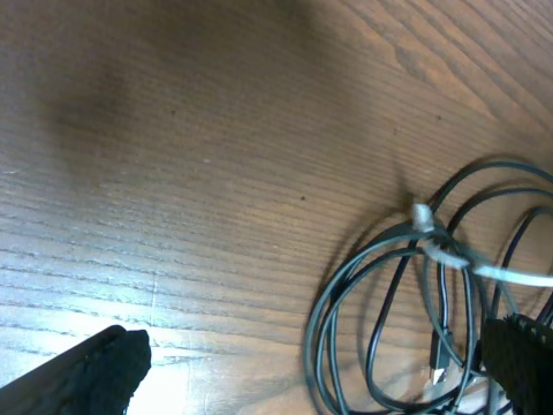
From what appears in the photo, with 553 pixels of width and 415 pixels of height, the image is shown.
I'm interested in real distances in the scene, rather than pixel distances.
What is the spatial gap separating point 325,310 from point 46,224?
0.148m

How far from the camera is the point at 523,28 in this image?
0.260 metres

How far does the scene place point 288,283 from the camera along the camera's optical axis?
0.691 feet

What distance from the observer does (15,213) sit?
156 millimetres

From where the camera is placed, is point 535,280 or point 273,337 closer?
point 273,337

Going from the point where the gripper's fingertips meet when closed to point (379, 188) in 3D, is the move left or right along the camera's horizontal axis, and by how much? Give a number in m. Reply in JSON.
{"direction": "right", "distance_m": 0.056}

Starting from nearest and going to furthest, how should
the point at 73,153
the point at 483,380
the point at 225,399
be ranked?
the point at 73,153, the point at 225,399, the point at 483,380

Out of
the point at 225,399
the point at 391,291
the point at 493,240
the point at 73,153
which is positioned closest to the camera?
the point at 73,153

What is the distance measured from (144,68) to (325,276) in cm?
14.2

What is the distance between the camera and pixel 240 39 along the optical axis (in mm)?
181

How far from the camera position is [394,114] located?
0.223m

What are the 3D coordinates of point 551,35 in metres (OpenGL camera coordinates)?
(0.218, 0.137, -0.274)

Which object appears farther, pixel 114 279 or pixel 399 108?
pixel 399 108

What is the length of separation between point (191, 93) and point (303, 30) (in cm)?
6.8

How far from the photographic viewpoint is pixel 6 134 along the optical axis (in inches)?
5.98

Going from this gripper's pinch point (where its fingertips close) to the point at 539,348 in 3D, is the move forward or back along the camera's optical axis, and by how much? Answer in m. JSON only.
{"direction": "back", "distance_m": 0.026}

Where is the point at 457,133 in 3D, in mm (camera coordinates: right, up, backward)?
(126, 51, -247)

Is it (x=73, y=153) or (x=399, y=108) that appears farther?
(x=399, y=108)

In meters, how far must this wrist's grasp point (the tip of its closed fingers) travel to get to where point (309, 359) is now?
0.141

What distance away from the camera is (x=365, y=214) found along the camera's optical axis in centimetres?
22.5

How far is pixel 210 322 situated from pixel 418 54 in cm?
19.8

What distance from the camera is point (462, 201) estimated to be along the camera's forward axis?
258 millimetres

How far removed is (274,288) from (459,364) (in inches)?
7.02

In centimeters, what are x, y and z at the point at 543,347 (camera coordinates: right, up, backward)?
(5.3, -2.8, -6.8)

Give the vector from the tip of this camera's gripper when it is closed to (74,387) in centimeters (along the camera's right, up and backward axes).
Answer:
(-4.9, -0.2, 1.7)

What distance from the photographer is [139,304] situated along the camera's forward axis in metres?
0.180

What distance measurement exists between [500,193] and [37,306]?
296 mm
